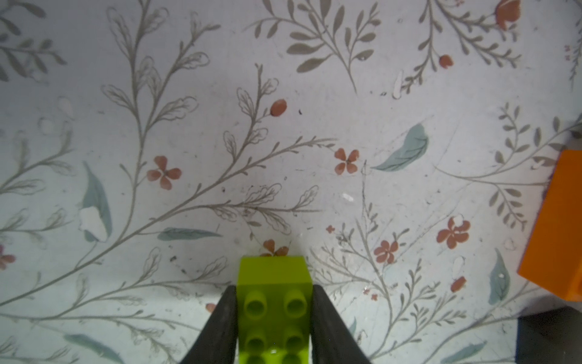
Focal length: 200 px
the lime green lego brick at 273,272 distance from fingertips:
16 mm
